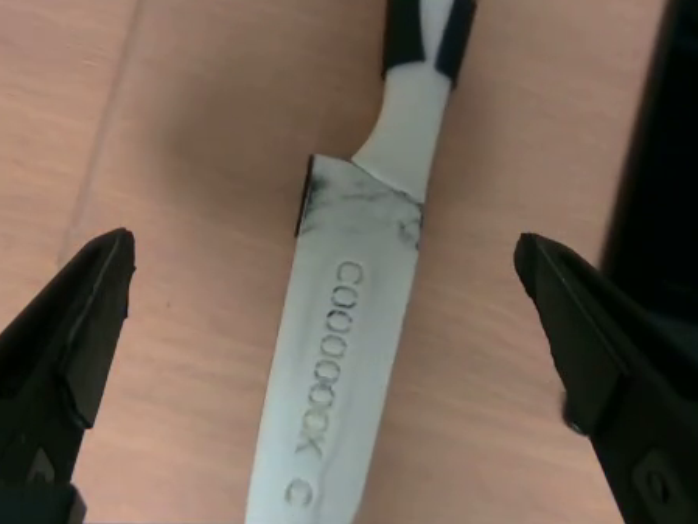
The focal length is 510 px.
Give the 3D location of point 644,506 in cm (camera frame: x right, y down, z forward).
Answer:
(4.8, 4.0, 8.9)

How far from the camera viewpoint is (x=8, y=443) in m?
0.066

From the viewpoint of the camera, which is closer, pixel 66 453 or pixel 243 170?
pixel 66 453

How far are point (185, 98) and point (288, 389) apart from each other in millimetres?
108

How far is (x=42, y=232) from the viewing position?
0.559 feet

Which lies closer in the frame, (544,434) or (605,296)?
(605,296)

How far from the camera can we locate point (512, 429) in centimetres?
19.1

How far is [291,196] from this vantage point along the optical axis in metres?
0.182

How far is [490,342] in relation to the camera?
189mm

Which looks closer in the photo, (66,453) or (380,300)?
(66,453)

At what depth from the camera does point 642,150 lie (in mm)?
201

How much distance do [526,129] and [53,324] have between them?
168 mm

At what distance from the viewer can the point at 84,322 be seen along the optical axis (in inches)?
3.66

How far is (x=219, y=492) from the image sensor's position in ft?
0.604

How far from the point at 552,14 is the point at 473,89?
0.134ft

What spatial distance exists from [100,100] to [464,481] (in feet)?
0.626

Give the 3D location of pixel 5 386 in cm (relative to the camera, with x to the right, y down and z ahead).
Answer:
(-5.7, 2.1, 7.8)

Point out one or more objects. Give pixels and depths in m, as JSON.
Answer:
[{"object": "blade", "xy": [349, 338], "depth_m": 0.172}]
